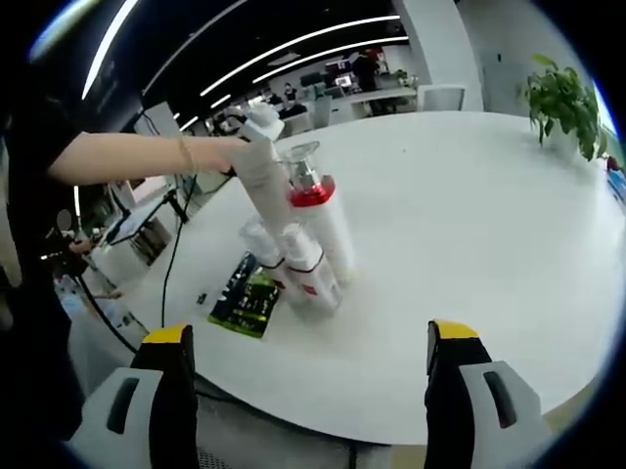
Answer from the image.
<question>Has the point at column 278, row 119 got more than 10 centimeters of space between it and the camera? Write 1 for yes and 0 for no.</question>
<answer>1</answer>
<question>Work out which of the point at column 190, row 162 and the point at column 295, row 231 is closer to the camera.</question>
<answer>point at column 295, row 231</answer>
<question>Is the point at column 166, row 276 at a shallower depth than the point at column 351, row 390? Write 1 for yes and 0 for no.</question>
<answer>0</answer>
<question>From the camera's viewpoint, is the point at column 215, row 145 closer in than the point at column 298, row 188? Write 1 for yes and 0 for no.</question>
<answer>0</answer>
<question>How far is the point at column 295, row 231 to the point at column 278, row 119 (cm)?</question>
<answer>27.5</answer>
